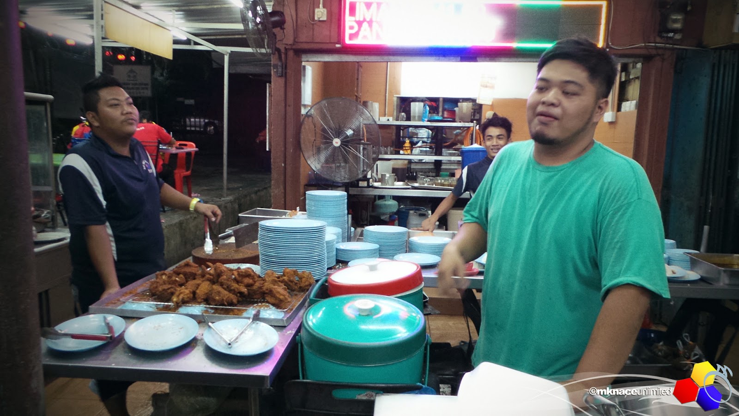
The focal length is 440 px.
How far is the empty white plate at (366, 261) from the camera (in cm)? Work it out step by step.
Edges: (347, 265), (389, 259)
Real span ≈ 23.9 cm
Apparent span = √((389 - 347)² + (265 - 259)²) = 42 px
Depth = focal length · real span / apparent span = 440 · 23.9 / 42 = 250.4 cm
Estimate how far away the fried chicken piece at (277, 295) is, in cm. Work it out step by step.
Edges: (264, 296), (290, 296)
Real span ≈ 12.0 cm
Apparent span = 290 - 264 = 26 px
Depth = focal length · real span / apparent span = 440 · 12.0 / 26 = 203.1 cm
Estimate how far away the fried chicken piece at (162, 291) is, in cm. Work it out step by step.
Edges: (149, 281), (178, 289)
Real span ≈ 13.7 cm
Apparent span = √((178 - 149)² + (289 - 281)²) = 30 px
Depth = focal length · real span / apparent span = 440 · 13.7 / 30 = 200.9 cm
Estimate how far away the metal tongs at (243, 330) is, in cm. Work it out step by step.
Edges: (260, 310), (230, 346)
Real span ≈ 19.1 cm
Apparent span = √((260 - 230)² + (346 - 310)²) = 47 px
Depth = focal length · real span / apparent span = 440 · 19.1 / 47 = 178.8 cm
